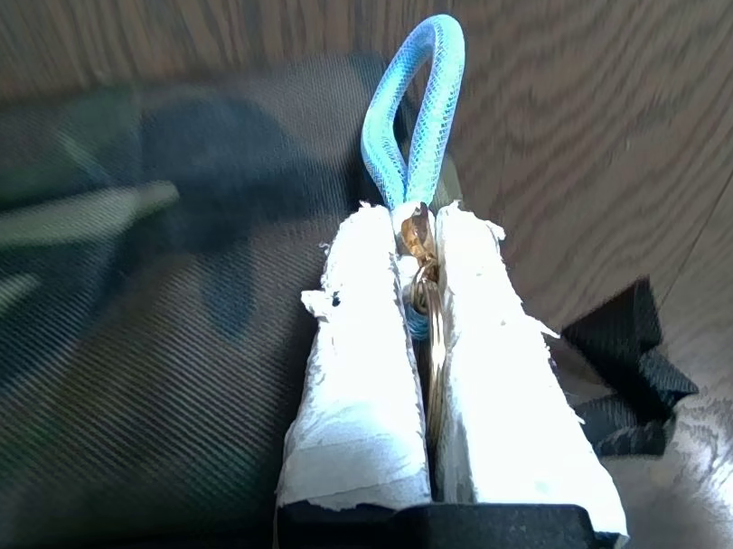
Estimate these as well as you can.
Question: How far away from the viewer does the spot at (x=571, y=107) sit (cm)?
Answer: Somewhere near 21.5cm.

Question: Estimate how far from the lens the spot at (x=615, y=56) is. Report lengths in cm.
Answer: Its depth is about 20.0cm.

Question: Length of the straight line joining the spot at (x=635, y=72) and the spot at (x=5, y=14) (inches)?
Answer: My estimate is 8.4in.

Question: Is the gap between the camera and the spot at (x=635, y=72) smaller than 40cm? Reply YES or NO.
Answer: YES

